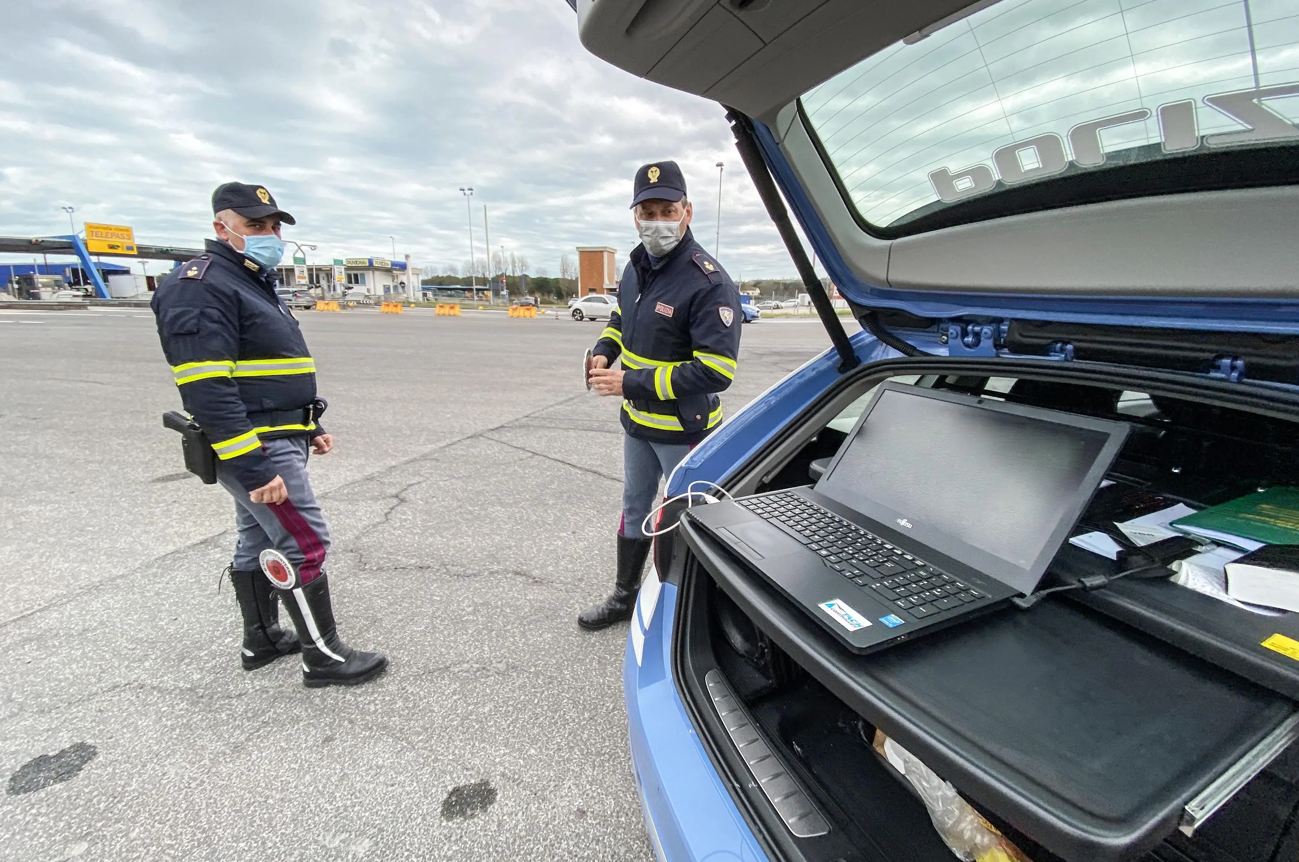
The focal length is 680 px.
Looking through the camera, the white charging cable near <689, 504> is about 99.3 centimeters away.
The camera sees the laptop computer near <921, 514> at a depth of 86.4 centimeters.
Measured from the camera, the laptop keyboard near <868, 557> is 80.4 centimeters away.
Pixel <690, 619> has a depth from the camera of 92.5 centimeters.
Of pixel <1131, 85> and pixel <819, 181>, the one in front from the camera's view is pixel <1131, 85>.
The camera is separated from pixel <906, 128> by 92.5 centimeters.
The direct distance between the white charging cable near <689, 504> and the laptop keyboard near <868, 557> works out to 27.9 centimeters.
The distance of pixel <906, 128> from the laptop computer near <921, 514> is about 52.2 centimeters.
